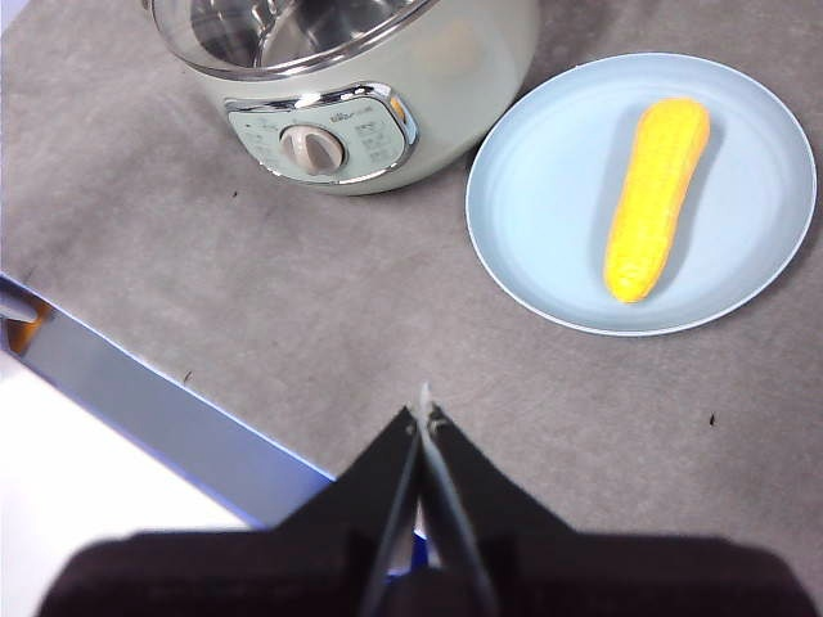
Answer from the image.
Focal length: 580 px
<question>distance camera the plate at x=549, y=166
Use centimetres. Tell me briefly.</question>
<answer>The camera is separated from the plate at x=549, y=166 by 40.2 cm.</answer>
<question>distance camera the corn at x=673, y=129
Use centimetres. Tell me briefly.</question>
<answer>The camera is separated from the corn at x=673, y=129 by 34.3 cm.</answer>
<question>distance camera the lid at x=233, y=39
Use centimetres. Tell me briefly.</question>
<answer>The camera is separated from the lid at x=233, y=39 by 42.7 cm.</answer>
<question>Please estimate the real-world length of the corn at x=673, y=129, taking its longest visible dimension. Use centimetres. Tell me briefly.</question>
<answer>Tip to tip, the corn at x=673, y=129 measures about 13.1 cm.</answer>
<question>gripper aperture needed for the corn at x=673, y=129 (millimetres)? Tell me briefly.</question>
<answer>The real width of the corn at x=673, y=129 is roughly 33 mm.</answer>
